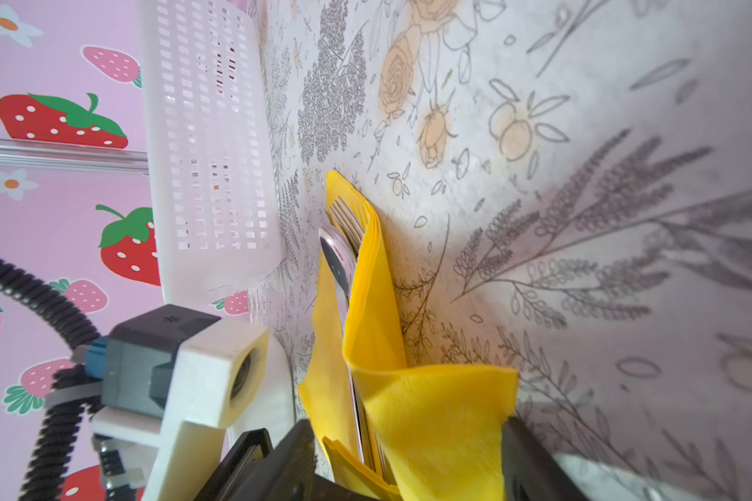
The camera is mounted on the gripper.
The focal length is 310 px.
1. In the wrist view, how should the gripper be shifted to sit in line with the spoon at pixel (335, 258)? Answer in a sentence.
That's 4.0 centimeters to the left and 1.1 centimeters up.
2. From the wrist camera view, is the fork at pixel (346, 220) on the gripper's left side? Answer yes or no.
yes
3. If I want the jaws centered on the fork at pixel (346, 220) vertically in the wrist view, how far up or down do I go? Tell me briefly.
3.1 centimeters up in the wrist view.
